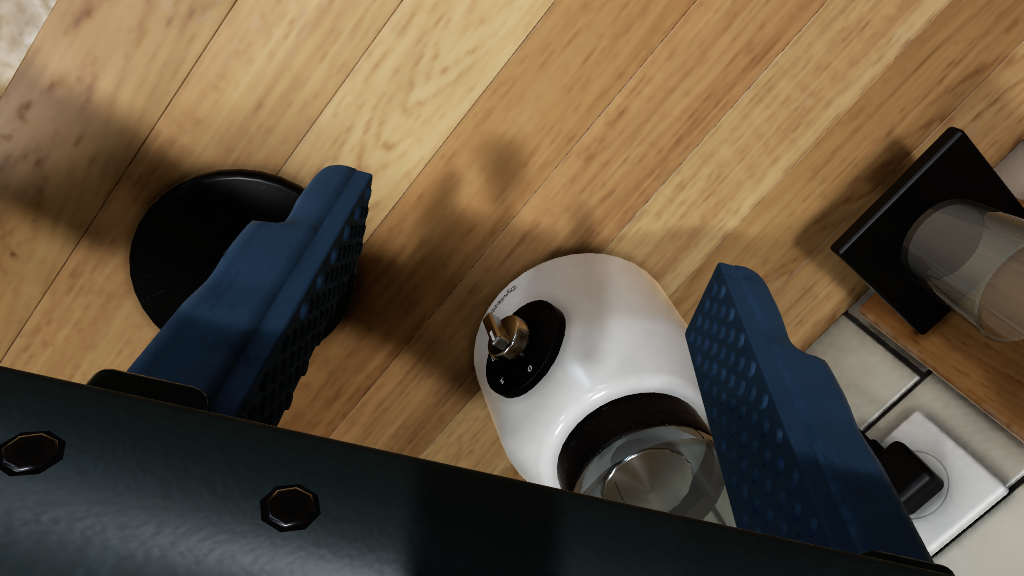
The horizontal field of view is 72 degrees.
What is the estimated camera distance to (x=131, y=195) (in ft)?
1.55

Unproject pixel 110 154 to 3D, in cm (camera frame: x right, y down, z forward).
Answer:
(-26.0, -8.6, 45.8)

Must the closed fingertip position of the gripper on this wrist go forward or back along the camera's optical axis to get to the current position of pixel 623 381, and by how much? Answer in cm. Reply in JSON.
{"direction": "forward", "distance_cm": 28.6}

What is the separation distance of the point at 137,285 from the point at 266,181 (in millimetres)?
115

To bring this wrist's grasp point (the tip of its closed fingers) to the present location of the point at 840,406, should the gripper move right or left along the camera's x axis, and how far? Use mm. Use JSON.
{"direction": "right", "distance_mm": 48}

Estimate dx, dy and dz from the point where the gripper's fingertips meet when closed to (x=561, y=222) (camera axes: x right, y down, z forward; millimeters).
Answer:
(33, -44, 391)

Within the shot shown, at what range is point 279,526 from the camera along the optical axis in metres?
0.06

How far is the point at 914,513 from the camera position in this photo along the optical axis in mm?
487

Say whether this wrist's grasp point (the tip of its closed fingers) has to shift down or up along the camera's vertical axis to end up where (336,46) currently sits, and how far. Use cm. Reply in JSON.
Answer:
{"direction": "up", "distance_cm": 14.9}

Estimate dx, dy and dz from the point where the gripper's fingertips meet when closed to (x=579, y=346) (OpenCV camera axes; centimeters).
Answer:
(3.8, 4.4, 30.4)

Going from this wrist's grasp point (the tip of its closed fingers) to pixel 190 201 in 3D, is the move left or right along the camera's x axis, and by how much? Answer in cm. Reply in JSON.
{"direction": "left", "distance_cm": 21.3}

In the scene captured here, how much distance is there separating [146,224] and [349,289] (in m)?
0.14

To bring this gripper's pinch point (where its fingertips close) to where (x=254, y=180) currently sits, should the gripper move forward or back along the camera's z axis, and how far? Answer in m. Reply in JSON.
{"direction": "forward", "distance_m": 0.307}

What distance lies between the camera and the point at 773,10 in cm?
50.0

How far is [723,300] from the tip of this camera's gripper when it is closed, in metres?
0.04

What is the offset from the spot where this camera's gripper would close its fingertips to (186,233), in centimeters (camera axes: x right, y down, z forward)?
(-21.9, -2.9, 31.3)

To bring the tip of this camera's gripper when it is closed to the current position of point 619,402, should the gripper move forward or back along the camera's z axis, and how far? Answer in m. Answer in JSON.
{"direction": "forward", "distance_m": 0.283}

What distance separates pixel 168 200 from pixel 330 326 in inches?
5.41

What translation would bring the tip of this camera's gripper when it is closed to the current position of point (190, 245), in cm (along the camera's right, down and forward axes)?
(-21.9, -2.2, 31.7)

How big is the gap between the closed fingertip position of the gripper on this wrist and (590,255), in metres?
0.39
